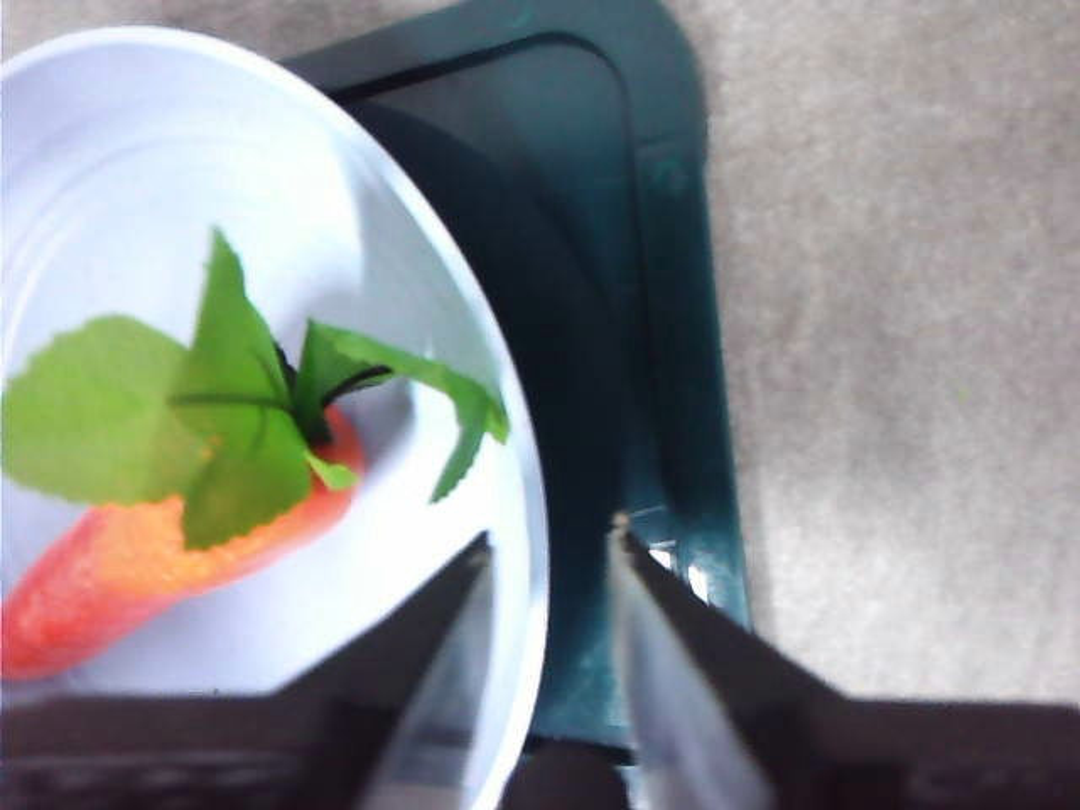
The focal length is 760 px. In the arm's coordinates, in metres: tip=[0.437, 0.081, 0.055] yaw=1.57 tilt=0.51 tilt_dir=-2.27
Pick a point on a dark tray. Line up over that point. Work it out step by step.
Dark tray: at (545, 122)
Where the gripper would land: (559, 585)
Gap right in the picture ≈ -0.013 m
Gap up in the picture ≈ 0.081 m
Picture right, in the arm's axes = (cos(yaw), sin(yaw)) = (cos(1.57), sin(1.57)) = (0.001, 1.000)
Picture up, in the arm's axes = (-sin(yaw), cos(yaw)) = (-1.000, 0.001)
Move = gap right × picture right + gap up × picture up = -0.013 × (0.001, 1.000) + 0.081 × (-1.000, 0.001) = (-0.081, -0.013) m
Goal = tip + move = (0.437, 0.081) + (-0.081, -0.013) = (0.356, 0.068) m
Distance to move = √((-0.081)² + (-0.013)²) = 0.082 m
Lined up before moving (within 0.02 m)? 0.082 ≥ 0.02, so no
